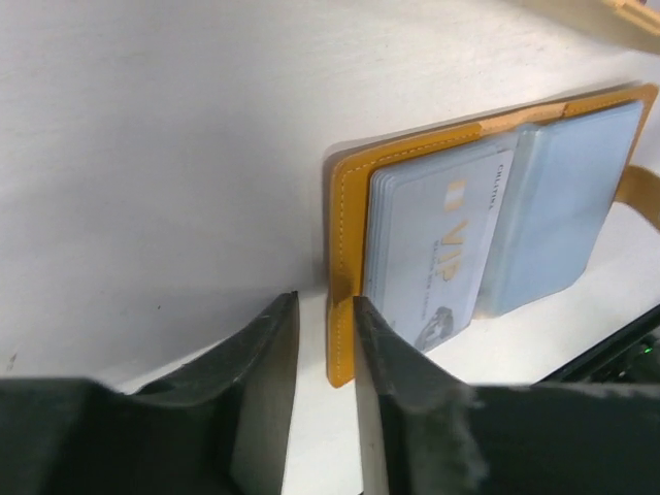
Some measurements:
Q1. Distance from the jaw tips to the card holder at (646, 193) along the approach axis?
A1. Around 7.6 centimeters to go.

Q2. side-to-side offset of the card holder at (646, 193) from fingertips
A2. Maybe 14.9 centimeters to the right.

